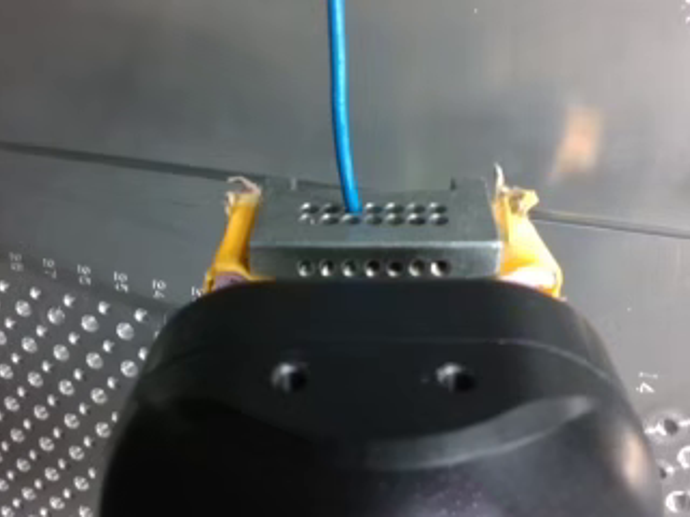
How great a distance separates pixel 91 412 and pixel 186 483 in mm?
289

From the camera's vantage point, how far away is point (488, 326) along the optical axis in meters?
0.082

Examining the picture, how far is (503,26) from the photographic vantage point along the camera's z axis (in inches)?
7.95

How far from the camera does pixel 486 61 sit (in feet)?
0.679

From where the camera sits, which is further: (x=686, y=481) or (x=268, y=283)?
(x=686, y=481)

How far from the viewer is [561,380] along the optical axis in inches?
2.94

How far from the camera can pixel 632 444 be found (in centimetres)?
7.5

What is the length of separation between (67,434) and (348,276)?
27.8cm

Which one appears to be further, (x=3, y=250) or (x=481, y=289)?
(x=3, y=250)

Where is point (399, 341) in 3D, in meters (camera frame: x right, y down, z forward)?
(0.007, 0.010, 0.080)

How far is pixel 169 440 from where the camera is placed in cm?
7.2

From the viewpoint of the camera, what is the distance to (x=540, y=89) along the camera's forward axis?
204 millimetres

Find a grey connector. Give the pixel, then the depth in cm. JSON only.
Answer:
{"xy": [378, 240], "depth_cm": 12.0}

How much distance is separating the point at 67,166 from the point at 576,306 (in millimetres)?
215

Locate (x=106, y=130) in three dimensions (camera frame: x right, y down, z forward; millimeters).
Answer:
(-98, -53, 267)

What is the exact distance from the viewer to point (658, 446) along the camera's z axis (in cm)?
22.9

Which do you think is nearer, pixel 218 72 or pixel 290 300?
pixel 290 300

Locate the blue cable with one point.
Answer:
(337,102)

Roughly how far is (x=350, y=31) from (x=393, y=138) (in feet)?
0.127
